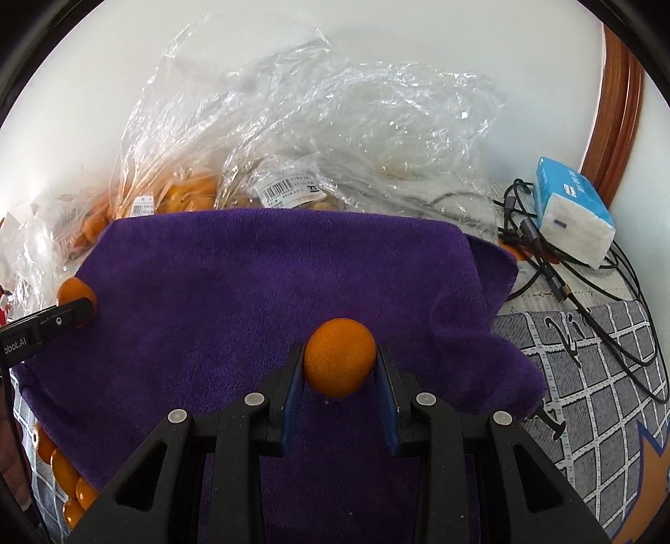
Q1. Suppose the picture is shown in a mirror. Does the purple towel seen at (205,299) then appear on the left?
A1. no

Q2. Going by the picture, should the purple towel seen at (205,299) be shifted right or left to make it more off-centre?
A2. left

